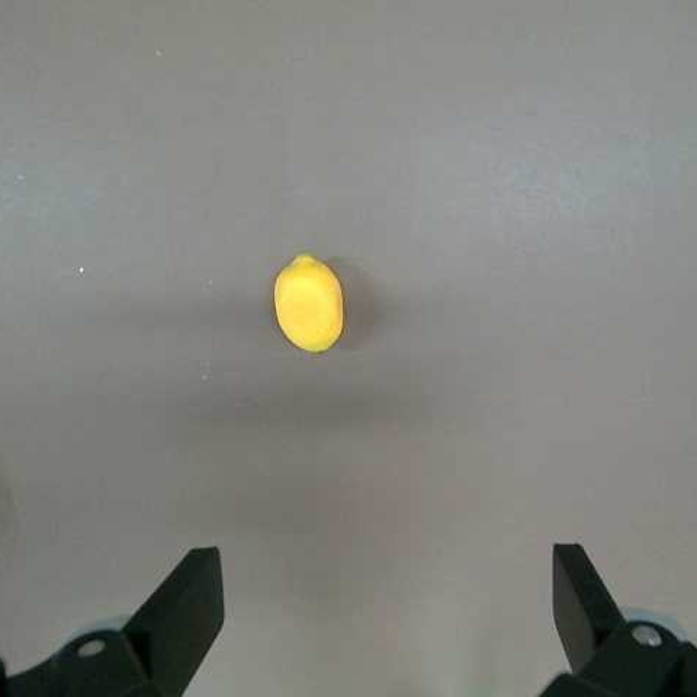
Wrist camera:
jaw tips to the lemon forward along the gripper's pointing direction (centimeters) = 35
lateral correction for the lemon = left
the lemon vertical displacement from gripper boresight, wrist camera (centimeters; positive means up) = 7
